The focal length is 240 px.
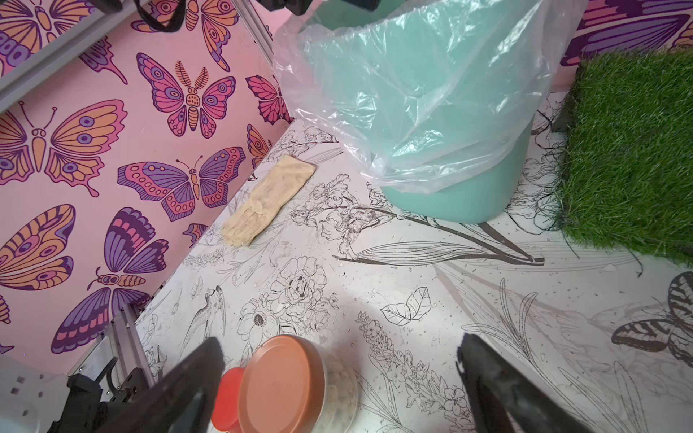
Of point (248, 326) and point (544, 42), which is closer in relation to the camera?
point (544, 42)

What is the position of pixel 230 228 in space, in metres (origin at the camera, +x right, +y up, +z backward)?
(-0.258, -0.035, -0.569)

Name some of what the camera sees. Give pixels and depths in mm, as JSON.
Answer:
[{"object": "brown-lidded jar", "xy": [289, 383], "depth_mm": 215}, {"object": "beige cloth", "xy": [267, 201], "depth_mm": 561}]

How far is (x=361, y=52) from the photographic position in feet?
0.573

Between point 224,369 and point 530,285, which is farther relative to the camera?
point 224,369

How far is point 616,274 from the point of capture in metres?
0.241

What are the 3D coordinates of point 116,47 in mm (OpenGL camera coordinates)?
(-458, 314, -497)

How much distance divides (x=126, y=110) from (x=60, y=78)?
0.322 ft

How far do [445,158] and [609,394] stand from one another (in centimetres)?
22.9

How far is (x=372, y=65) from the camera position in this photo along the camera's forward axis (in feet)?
0.578

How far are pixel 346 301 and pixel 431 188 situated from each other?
0.195 metres

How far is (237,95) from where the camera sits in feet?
2.260

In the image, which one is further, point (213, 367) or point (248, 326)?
point (248, 326)

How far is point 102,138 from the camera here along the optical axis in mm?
512

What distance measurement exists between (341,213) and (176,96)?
496 mm

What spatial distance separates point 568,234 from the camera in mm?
268

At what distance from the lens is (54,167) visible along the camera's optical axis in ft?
1.553

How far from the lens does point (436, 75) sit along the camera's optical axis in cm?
16.3
